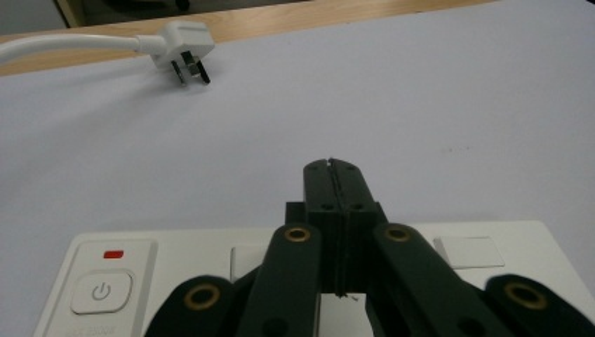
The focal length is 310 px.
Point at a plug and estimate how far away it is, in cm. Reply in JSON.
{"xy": [187, 37], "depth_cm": 19.6}
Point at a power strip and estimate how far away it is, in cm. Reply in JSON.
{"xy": [125, 268], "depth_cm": 11.1}
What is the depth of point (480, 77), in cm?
27.3
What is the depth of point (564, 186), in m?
0.201
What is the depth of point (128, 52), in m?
0.252
